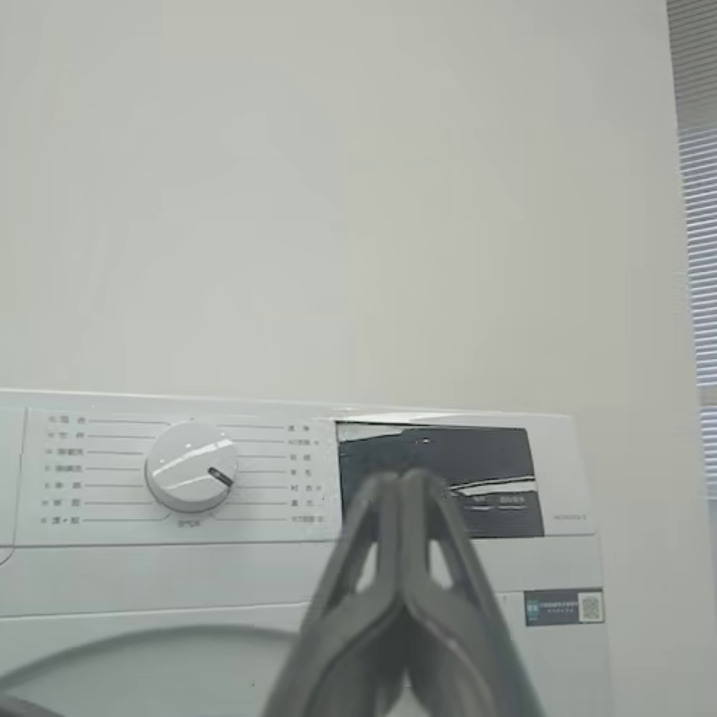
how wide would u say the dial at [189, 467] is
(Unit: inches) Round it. 2 in
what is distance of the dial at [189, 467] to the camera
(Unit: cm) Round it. 45 cm
